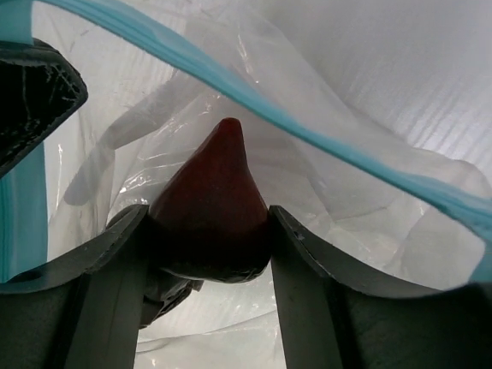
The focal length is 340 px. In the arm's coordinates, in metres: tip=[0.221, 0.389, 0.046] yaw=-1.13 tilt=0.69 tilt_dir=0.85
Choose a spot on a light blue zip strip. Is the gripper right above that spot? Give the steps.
Light blue zip strip: at (1, 17)
Spot straight below the gripper: (210, 211)
Gap right in the image: about -0.014 m
Gap up in the image: about 0.067 m
Image right, in the arm's axes = (cos(yaw), sin(yaw)) = (cos(-1.13), sin(-1.13)) = (0.427, -0.904)
Image up, in the arm's axes = (-sin(yaw), cos(yaw)) = (0.904, 0.427)
Move = gap right * image right + gap up * image up = -0.014 * (0.427, -0.904) + 0.067 * (0.904, 0.427) = (0.055, 0.041) m
Target = tip + move = (0.221, 0.389) + (0.055, 0.041) = (0.276, 0.430) m
Length of the move = sqrt(0.055^2 + 0.041^2) = 0.069 m
Lined up (within 0.02 m)? 0.069 >= 0.02, so no
